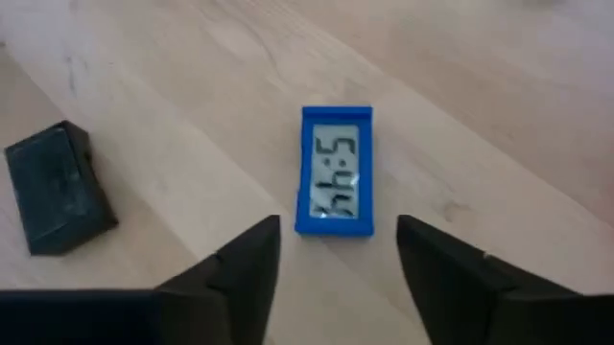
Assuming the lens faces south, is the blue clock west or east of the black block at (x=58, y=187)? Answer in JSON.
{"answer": "west"}
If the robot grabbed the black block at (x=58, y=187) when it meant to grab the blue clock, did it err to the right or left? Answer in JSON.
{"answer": "left"}
